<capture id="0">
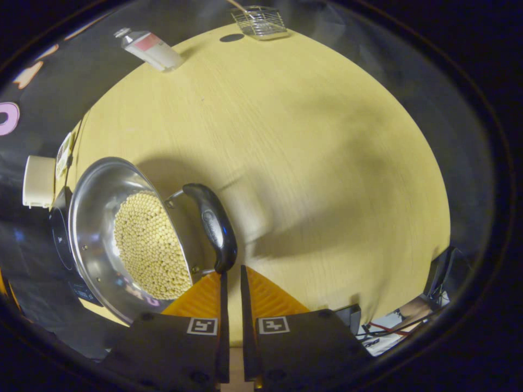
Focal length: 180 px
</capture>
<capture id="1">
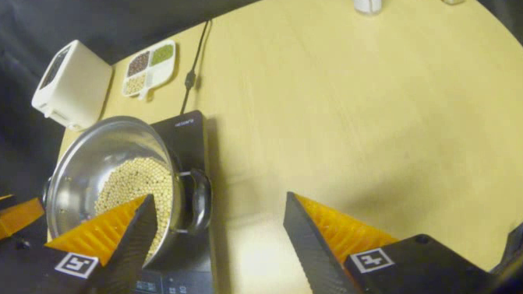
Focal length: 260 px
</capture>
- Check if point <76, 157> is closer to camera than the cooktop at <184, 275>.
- No
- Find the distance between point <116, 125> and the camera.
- It's 32.8 centimetres away.
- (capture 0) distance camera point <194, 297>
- Maybe 8.5 centimetres.
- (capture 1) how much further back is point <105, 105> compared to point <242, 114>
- It's 15.3 centimetres farther away.
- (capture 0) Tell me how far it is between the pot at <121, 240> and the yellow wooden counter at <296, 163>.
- Around 29.4 centimetres.
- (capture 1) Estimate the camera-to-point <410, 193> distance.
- Estimated at 29.5 centimetres.
